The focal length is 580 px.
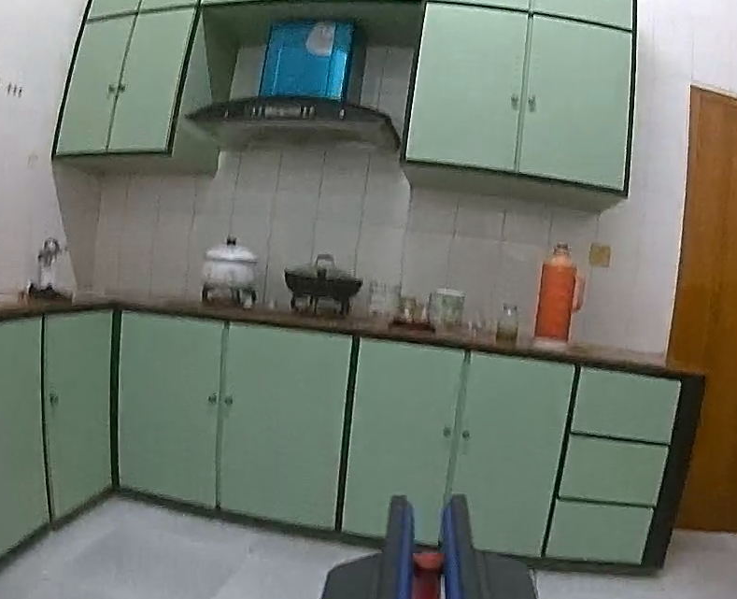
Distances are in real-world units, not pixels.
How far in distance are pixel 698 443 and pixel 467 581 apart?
2.674 m

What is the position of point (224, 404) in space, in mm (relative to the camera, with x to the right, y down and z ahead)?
(-525, 367, 2010)

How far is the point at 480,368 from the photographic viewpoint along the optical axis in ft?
6.059

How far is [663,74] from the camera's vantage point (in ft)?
7.339

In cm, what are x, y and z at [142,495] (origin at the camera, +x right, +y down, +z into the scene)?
(-94.8, 77.3, 213.4)

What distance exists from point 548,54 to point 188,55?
55.46 inches

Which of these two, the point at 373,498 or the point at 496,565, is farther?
the point at 373,498

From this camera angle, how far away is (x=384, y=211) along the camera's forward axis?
2.458 metres

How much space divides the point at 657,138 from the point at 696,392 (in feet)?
3.884

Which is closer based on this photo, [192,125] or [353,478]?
[353,478]

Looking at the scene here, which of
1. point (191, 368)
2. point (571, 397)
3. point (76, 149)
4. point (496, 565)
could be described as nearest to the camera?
point (496, 565)

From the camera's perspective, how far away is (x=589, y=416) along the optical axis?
1.784 metres

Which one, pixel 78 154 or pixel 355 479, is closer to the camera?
pixel 355 479

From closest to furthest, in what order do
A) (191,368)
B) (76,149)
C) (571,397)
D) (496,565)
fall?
(496,565) < (571,397) < (191,368) < (76,149)

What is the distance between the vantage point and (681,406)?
5.665ft

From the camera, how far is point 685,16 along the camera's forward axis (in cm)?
220.6

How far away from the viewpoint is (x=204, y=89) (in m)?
2.327

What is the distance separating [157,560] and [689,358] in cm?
228.4

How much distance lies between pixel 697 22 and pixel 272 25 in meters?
1.953

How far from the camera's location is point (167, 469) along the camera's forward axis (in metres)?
2.064

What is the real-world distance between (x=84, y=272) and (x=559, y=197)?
2.210 m

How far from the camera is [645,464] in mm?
1750

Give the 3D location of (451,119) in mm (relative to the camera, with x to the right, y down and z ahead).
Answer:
(281, -642, 1949)
